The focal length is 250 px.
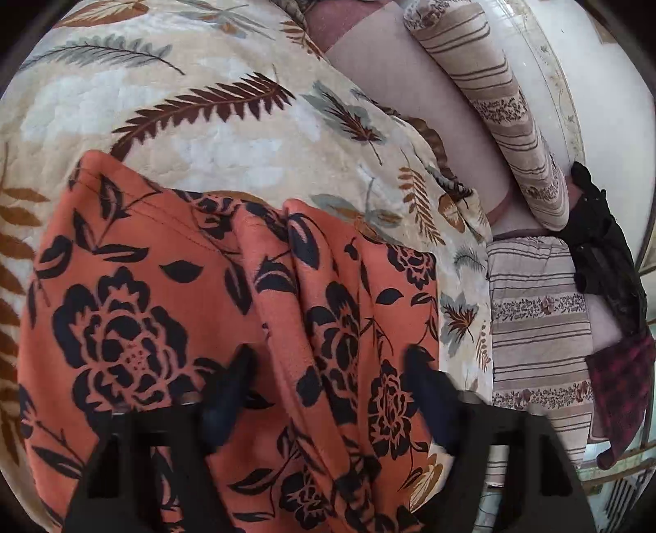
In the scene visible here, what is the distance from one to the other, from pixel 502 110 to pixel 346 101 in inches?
12.99

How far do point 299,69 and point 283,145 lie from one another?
0.581 ft

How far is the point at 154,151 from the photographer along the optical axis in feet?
0.421

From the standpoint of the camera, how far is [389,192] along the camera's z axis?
323 millimetres

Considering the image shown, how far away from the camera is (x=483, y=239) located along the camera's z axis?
649 millimetres

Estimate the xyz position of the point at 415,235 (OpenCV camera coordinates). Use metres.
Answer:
(0.129, -0.066, 0.350)

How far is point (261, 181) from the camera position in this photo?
19.0 cm

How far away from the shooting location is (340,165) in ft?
0.862

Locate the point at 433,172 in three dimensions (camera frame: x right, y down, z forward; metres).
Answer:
(0.237, -0.242, 0.487)

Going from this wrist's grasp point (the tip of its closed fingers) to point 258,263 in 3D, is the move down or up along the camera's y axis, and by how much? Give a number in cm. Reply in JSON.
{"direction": "up", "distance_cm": 4.3}

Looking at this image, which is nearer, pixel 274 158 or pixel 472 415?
pixel 472 415

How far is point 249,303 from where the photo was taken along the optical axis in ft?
0.446

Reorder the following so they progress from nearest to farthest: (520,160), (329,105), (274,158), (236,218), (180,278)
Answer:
1. (180,278)
2. (236,218)
3. (274,158)
4. (329,105)
5. (520,160)

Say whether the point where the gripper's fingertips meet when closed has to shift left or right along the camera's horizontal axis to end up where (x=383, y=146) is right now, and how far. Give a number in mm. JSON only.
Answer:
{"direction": "right", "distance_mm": 91}

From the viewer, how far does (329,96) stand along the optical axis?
0.955 ft

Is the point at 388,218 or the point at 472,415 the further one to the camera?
the point at 388,218

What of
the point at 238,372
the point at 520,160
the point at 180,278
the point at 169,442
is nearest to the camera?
the point at 169,442

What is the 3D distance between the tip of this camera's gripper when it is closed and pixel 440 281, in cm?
31.9

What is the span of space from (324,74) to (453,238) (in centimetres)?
40.6

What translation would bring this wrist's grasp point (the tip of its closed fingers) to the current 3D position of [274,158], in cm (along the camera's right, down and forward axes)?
(-4.7, -14.4, 7.2)

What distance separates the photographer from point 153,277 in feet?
0.327

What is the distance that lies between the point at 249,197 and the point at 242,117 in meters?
0.087

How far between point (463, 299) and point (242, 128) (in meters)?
0.464

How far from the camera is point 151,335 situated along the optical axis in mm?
93

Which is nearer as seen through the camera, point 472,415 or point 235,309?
point 472,415

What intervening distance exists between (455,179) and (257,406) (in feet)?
1.922

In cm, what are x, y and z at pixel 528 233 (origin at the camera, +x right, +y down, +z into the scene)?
(66.8, -16.0, 62.8)
